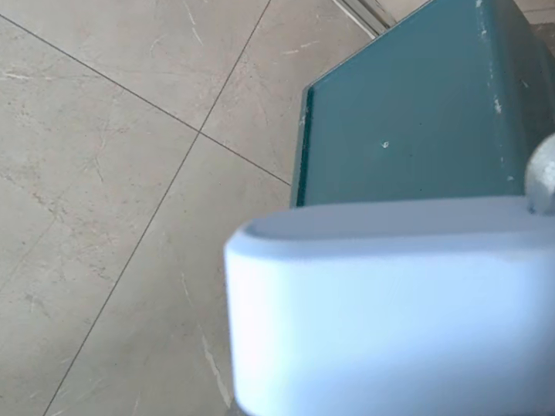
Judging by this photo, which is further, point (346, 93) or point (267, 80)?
point (267, 80)

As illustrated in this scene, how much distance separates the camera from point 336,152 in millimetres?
374

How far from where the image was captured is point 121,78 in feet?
2.255

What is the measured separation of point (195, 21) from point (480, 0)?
476 millimetres

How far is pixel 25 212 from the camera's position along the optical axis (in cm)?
67.1

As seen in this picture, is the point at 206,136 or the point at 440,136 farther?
the point at 206,136

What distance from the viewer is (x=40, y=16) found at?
642 mm

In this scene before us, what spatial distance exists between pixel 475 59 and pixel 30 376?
2.002 feet

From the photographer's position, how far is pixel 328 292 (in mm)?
69

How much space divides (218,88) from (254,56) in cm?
6.5

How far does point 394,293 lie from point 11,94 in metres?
0.655

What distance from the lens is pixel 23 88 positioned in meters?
0.648

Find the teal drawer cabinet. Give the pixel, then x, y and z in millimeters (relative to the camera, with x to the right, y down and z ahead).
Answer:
(428, 104), at (92, -60, 309)

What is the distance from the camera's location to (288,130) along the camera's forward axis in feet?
2.606

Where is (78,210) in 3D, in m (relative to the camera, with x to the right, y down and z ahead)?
(-0.213, -0.002, 0.693)

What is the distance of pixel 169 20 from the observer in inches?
27.40

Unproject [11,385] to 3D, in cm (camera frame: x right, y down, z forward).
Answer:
(-26.9, 17.4, 69.8)

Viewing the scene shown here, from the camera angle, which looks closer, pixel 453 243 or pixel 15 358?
pixel 453 243
